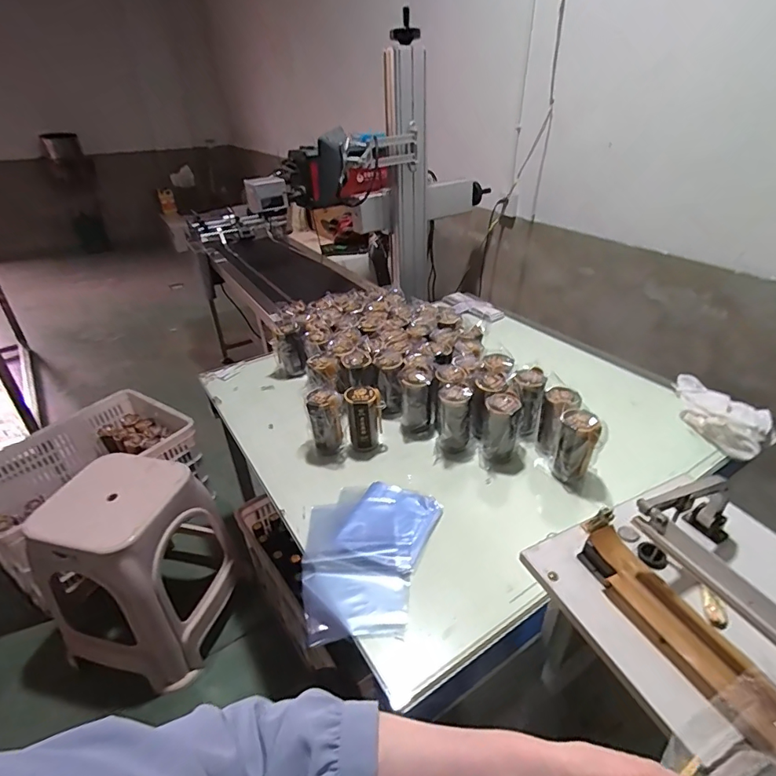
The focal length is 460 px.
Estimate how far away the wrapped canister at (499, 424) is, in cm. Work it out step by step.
Opposite edges: (504, 391), (498, 467)
Real span ≈ 15.6 cm
Apparent span = √((504 - 498)² + (467 - 391)²) = 76 px
Depth = focal length × real span / apparent span = 460 × 15.6 / 76 = 94.4 cm
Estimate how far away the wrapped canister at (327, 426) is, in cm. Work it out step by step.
Opposite edges: (323, 389), (325, 456)
Real span ≈ 14.3 cm
Apparent span = √((325 - 323)² + (456 - 389)²) = 67 px
Depth = focal length × real span / apparent span = 460 × 14.3 / 67 = 98.2 cm
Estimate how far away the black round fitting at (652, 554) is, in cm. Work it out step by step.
Opposite edges: (638, 544), (665, 568)
Real span ≈ 4.4 cm
Apparent span = √((665 - 638)² + (568 - 544)²) = 36 px
Depth = focal length × real span / apparent span = 460 × 4.4 / 36 = 56.2 cm
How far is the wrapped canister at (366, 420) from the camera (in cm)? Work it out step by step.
Opposite edges: (360, 386), (370, 453)
Real span ≈ 14.5 cm
Apparent span = √((370 - 360)² + (453 - 386)²) = 68 px
Depth = focal length × real span / apparent span = 460 × 14.5 / 68 = 98.1 cm
